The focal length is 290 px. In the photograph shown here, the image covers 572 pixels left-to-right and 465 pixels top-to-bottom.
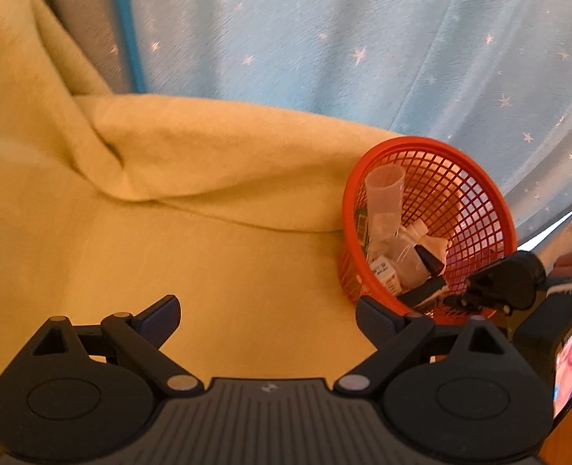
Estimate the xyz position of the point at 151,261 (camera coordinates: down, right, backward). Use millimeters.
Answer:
(37, -175, -352)

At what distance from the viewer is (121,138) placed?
0.969 feet

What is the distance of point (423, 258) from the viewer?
0.322 m

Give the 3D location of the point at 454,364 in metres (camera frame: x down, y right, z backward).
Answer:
(0.034, 0.045, -0.063)

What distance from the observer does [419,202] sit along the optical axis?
384mm

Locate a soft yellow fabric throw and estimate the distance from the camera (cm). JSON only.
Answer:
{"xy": [127, 144], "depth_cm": 30.7}

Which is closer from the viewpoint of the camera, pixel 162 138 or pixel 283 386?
pixel 283 386

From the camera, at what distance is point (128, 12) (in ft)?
0.836

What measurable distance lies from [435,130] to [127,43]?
549 mm

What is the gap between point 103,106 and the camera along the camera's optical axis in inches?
10.76

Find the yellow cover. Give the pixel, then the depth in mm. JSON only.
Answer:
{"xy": [158, 232], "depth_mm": 376}

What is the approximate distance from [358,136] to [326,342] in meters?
0.247

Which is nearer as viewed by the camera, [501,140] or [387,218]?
[387,218]

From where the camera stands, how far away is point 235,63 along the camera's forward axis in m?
0.334

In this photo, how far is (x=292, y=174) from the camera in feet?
1.111

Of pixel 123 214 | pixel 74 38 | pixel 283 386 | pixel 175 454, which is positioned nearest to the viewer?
pixel 175 454

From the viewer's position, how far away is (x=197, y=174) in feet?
1.092

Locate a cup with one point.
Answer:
(385,187)

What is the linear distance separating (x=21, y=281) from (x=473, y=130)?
74.6 centimetres

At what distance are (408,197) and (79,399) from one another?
1.348 ft
